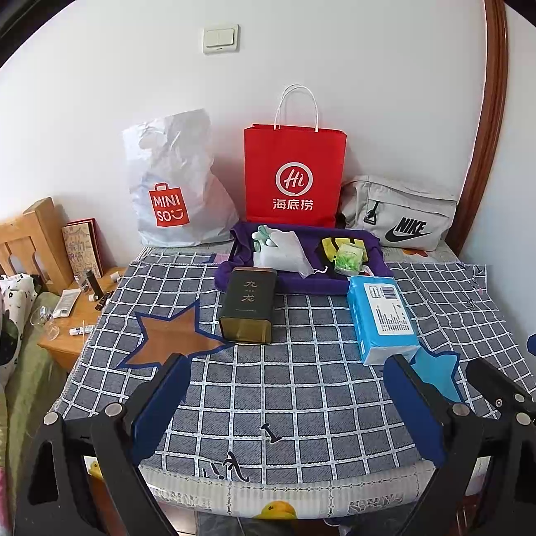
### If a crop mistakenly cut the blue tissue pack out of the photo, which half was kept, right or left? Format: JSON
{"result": "left"}

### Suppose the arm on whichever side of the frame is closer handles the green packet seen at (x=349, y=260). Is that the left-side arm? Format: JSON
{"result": "no"}

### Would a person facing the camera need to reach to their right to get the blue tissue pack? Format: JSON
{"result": "no"}

